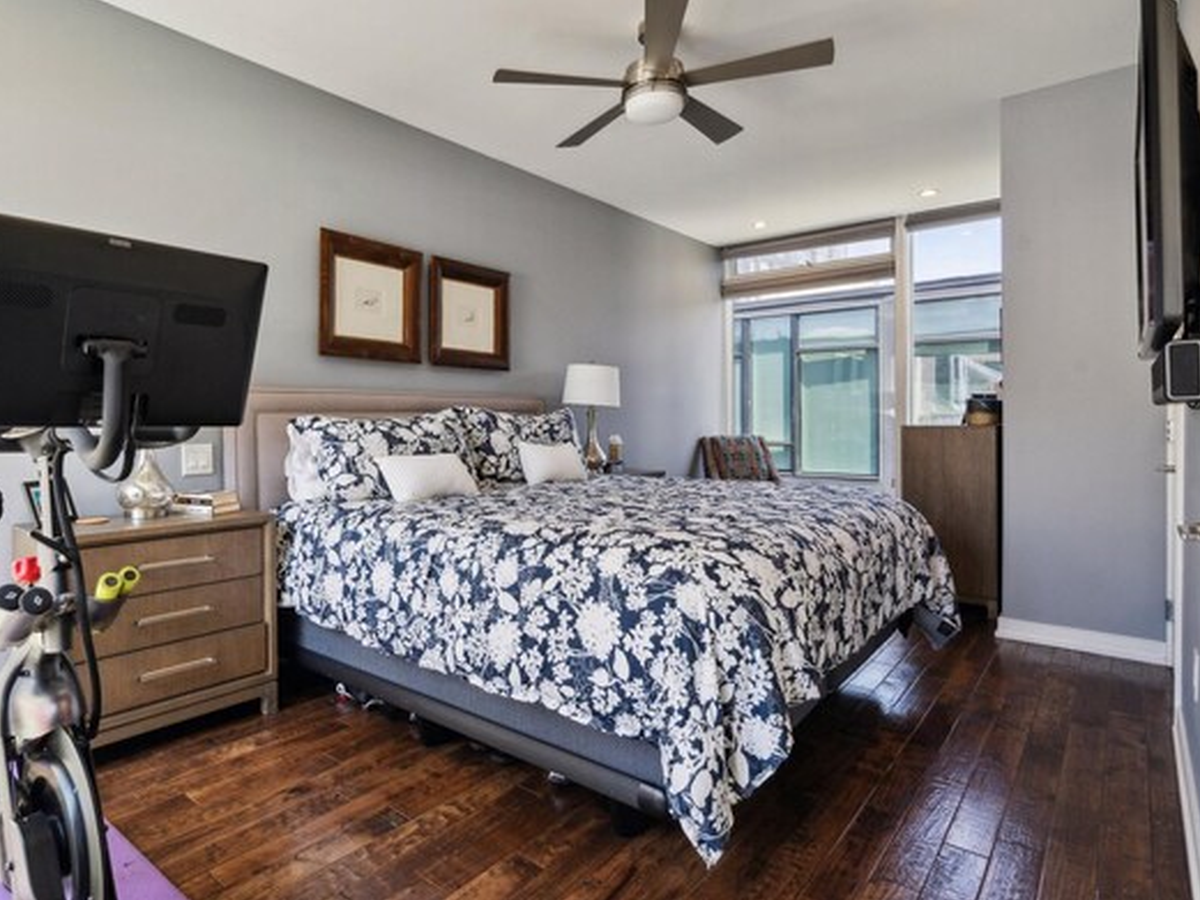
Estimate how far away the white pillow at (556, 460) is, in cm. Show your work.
Opposite edges: (520, 464), (582, 457)
True size ≈ 31.5 cm
Size in pixels = √((582 - 520)² + (464 - 457)²) = 62 px
Focal length ≈ 710 px
Distance from the camera = focal length · true size / size in pixels = 710 · 31.5 / 62 = 360.7 cm
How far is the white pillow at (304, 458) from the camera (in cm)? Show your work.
Opposite edges: (291, 423), (299, 503)
True size ≈ 33.1 cm
Size in pixels = √((299 - 291)² + (503 - 423)²) = 80 px
Distance from the camera = focal length · true size / size in pixels = 710 · 33.1 / 80 = 293.8 cm
